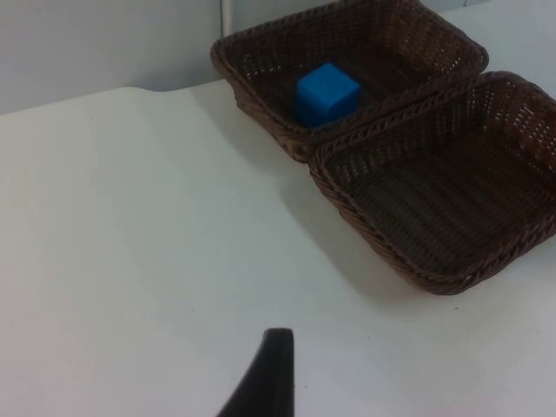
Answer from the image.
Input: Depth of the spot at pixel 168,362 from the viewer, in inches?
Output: 17.4
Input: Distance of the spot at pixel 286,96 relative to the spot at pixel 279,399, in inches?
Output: 23.3
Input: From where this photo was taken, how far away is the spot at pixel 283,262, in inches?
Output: 20.2
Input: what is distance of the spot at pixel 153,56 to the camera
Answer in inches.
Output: 25.7
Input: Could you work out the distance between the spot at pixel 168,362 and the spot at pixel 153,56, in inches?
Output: 15.1
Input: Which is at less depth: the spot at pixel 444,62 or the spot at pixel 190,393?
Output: spot at pixel 190,393
